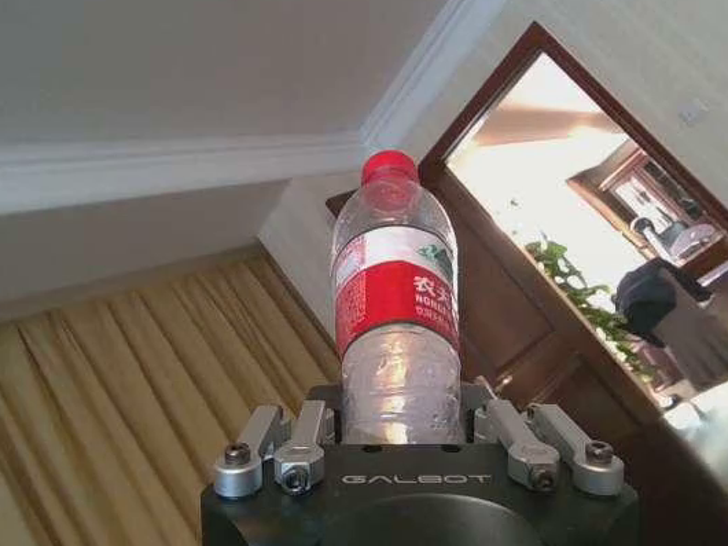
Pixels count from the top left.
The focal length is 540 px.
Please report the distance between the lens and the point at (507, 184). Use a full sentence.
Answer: The range from the camera to the point at (507, 184) is 113.1 inches.
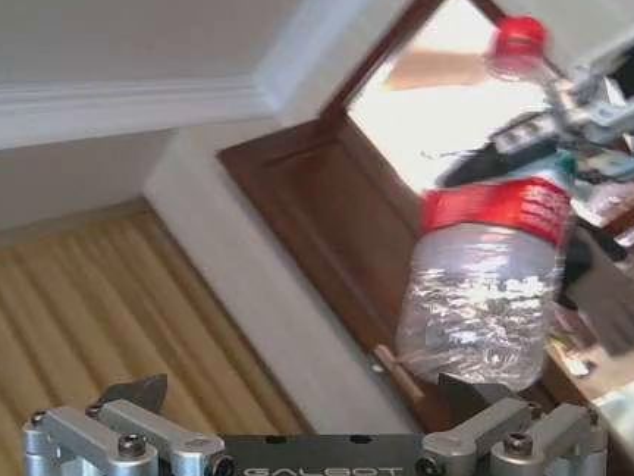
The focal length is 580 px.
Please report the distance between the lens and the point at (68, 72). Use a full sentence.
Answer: The range from the camera to the point at (68, 72) is 85.4 inches.
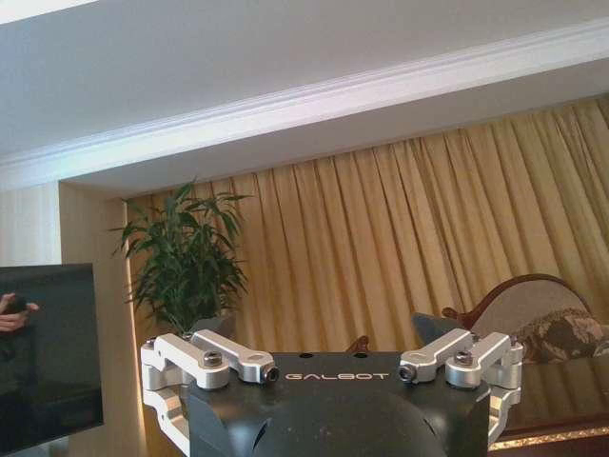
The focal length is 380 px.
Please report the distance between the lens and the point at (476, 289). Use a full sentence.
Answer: The range from the camera to the point at (476, 289) is 114.4 inches.
